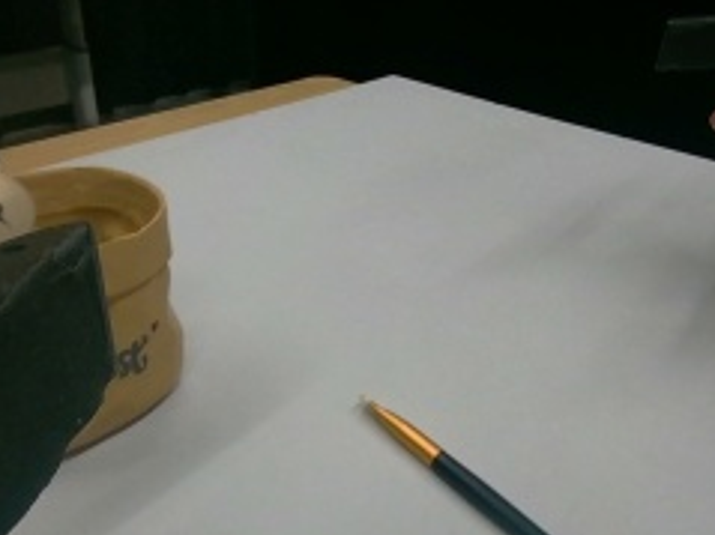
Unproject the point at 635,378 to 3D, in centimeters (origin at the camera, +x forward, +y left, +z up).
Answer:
(28.2, -12.4, -4.9)

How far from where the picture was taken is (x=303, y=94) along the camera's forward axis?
2.234 ft

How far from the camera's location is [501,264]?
1.195 ft

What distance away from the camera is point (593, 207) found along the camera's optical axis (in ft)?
1.445

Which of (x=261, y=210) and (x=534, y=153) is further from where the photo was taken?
(x=534, y=153)

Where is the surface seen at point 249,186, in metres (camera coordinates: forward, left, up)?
(0.434, 0.071, 0.053)

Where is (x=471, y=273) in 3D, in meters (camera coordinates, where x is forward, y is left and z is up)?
(0.353, -0.062, -0.003)

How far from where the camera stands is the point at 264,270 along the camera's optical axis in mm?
343

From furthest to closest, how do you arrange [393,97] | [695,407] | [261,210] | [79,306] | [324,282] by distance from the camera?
[393,97]
[261,210]
[324,282]
[695,407]
[79,306]

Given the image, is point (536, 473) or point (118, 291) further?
point (536, 473)

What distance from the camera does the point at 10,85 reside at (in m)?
1.697

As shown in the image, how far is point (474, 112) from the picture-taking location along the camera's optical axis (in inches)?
24.35

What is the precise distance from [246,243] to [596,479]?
22.1cm

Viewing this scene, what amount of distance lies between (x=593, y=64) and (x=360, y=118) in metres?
0.524

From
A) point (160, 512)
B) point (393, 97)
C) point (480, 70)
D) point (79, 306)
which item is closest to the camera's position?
point (79, 306)

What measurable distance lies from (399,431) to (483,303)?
110 millimetres

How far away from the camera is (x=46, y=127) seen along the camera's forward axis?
2.119 metres

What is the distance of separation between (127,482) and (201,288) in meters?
0.123

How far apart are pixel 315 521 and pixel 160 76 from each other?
2492 mm

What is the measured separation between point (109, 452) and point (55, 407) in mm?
175

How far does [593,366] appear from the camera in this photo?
28.8 cm

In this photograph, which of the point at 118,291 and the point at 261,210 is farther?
the point at 261,210

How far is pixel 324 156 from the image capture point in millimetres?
489
